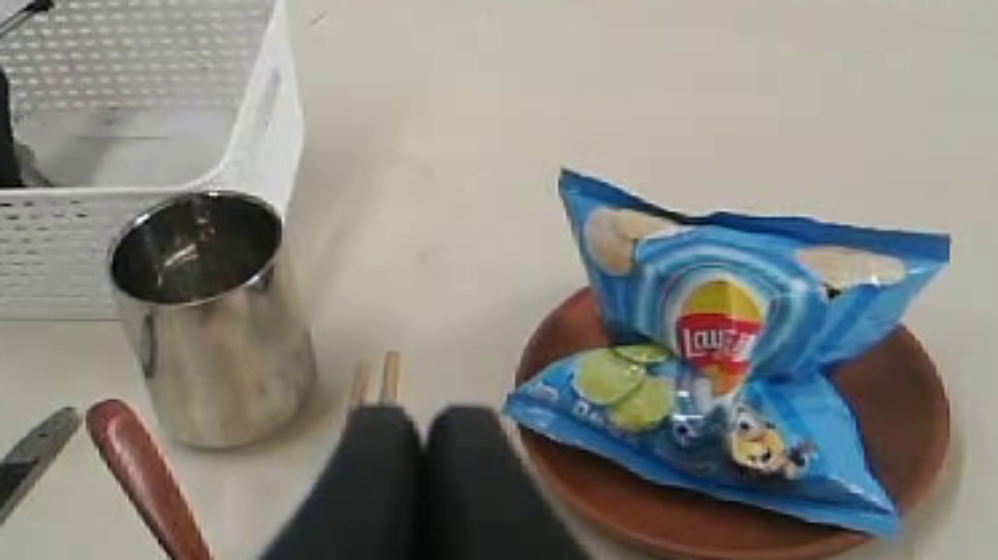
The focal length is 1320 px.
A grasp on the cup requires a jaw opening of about 6 cm.
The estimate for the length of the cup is 10 cm.
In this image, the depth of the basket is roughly 71 cm.
